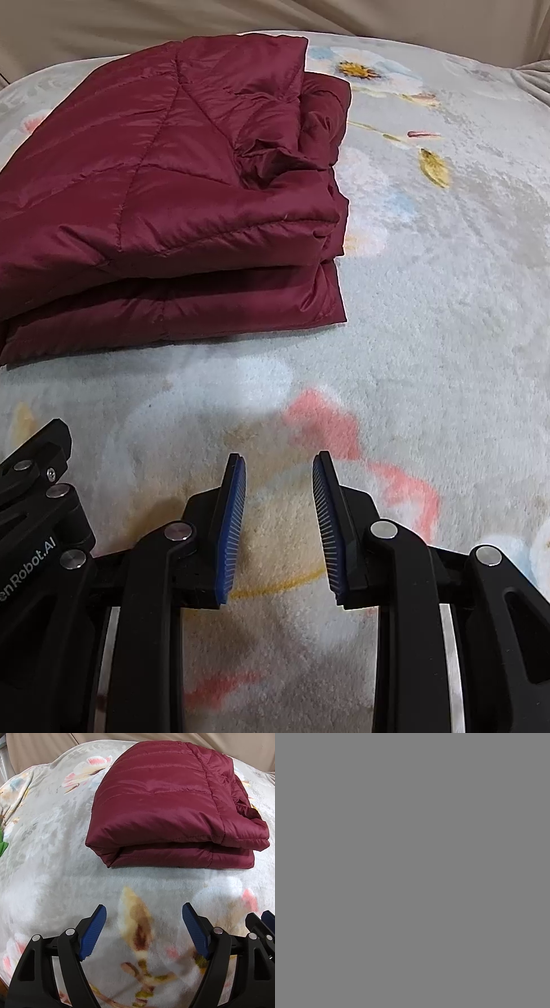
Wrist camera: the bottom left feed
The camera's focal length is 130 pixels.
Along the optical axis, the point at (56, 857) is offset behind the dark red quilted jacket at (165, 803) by 8.3 cm.
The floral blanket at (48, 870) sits 18.3 cm from the camera.
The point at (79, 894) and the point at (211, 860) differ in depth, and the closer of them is the point at (211, 860).
